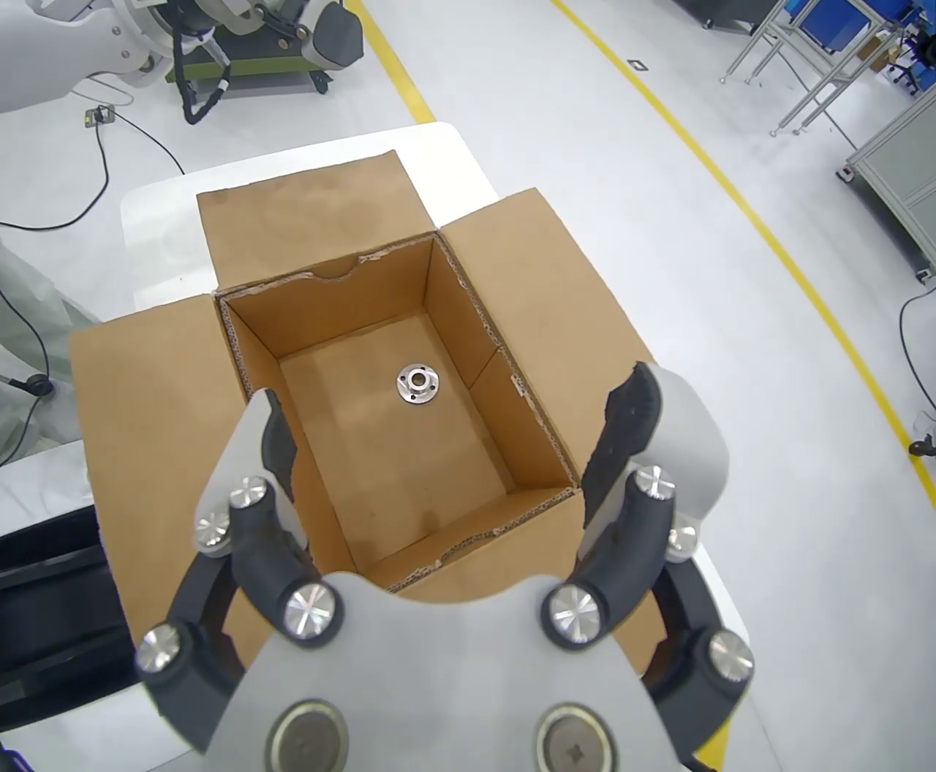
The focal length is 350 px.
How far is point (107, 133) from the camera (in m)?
1.252
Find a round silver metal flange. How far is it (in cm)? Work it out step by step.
Position in the image: (417, 381)
Edges: (396, 383), (439, 383)
Apparent size = 439 - 396 = 43 px
Real size ≈ 5.7 cm
Depth = focal length * real size / apparent size = 350 * 5.7 / 43 = 46.4 cm
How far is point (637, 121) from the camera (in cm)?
178.5
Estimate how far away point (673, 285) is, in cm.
141.3
